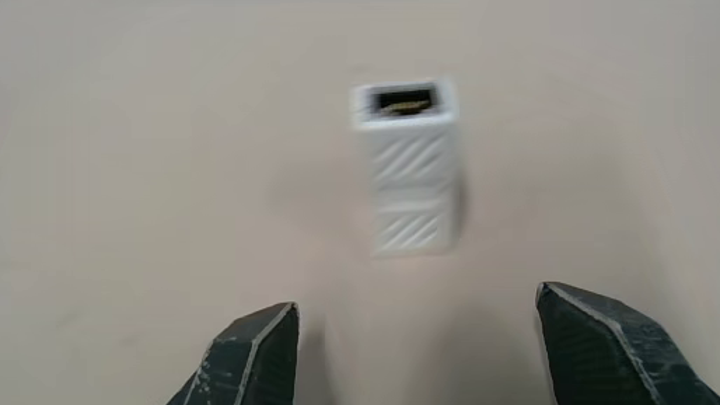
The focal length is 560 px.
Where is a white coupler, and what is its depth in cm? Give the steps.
Pixel: (406, 163)
Edges: (403, 83), (417, 252)
Span in pixels = √((417 − 403)² + (252 − 83)²) = 170 px
True span ≈ 3.5 cm
Distance = focal length × true span / span in pixels = 560 × 3.5 / 170 = 11.5 cm
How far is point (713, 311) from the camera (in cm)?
10.8
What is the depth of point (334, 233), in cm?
12.8
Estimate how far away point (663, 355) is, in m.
0.07
